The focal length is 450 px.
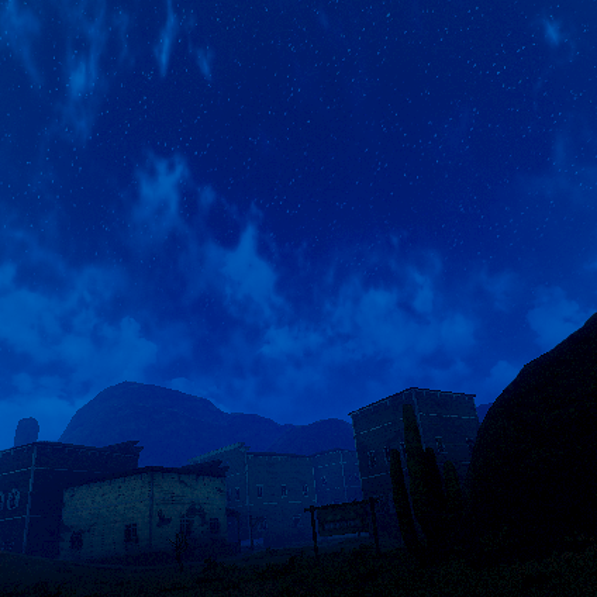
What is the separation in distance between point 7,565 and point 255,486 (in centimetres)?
3609

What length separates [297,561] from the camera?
18.0m

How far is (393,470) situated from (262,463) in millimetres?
49259

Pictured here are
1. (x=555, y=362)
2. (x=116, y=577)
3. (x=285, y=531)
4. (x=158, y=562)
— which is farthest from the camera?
(x=285, y=531)

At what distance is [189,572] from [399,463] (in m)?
14.5

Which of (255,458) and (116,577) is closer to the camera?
(116,577)

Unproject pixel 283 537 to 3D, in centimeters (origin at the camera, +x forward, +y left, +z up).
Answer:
(5455, 191, -3066)

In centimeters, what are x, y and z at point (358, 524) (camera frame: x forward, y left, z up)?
(1827, -259, -976)

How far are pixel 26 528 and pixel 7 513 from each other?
3.07m

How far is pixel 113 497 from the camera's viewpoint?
3630 cm

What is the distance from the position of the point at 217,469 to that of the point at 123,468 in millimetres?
11145

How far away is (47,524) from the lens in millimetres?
38107

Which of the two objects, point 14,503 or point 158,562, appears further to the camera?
point 14,503

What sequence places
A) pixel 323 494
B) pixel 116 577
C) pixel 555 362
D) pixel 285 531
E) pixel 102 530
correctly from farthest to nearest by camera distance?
pixel 323 494 > pixel 285 531 > pixel 102 530 > pixel 116 577 > pixel 555 362

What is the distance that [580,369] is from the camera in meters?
12.0

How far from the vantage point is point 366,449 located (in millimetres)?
38912

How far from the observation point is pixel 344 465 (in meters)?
73.9

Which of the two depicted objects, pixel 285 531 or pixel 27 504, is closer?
pixel 27 504

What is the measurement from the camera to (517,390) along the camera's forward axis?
1350 cm

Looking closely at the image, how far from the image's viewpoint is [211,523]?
136 feet

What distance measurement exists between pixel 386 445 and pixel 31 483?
30.8 m

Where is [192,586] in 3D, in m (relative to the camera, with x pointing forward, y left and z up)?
(13.39, 3.38, -9.13)

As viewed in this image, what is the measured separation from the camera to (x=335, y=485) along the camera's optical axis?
72893 mm
